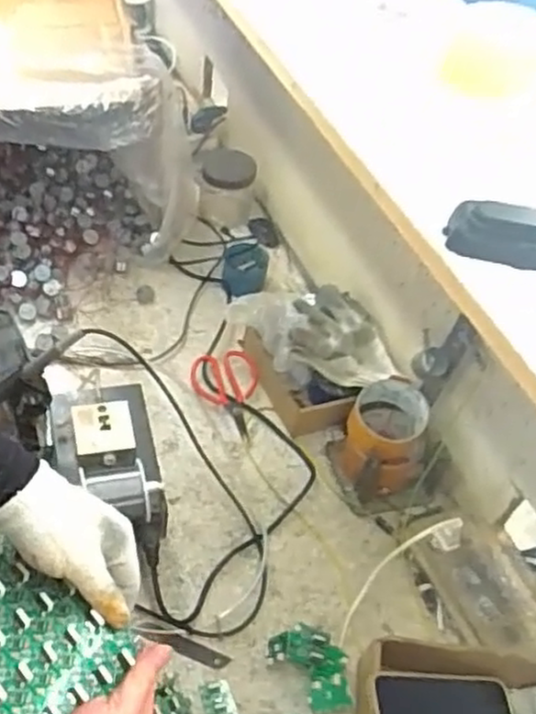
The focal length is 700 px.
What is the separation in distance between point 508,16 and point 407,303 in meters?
0.285

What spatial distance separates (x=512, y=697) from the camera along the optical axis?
0.679m

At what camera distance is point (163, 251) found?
1044mm

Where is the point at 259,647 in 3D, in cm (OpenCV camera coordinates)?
(-0.9, 30.0, 69.5)

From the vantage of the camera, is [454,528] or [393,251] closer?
[454,528]

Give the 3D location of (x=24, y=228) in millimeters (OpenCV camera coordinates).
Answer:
(-352, -180, 1001)

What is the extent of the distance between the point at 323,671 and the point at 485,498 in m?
0.261

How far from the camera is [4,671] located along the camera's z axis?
0.422 metres

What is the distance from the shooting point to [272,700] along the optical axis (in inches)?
26.16

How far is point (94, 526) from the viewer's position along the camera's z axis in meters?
0.454

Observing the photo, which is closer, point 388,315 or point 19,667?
point 19,667

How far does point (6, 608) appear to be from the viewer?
453mm

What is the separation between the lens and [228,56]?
110.0 cm

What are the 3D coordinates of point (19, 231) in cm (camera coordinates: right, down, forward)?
(-35.7, -17.4, 99.5)

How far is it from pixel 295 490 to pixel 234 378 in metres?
0.171

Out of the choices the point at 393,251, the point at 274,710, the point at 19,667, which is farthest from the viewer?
the point at 393,251

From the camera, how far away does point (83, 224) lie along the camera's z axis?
3.431 ft

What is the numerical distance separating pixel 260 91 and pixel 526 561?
27.67 inches

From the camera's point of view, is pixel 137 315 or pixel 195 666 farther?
pixel 137 315

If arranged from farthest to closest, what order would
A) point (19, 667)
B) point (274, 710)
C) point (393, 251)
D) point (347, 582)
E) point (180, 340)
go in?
point (180, 340), point (393, 251), point (347, 582), point (274, 710), point (19, 667)

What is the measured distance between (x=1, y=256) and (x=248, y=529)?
521 mm

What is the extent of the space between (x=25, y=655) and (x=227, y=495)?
0.392 metres

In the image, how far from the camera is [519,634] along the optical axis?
72.0cm
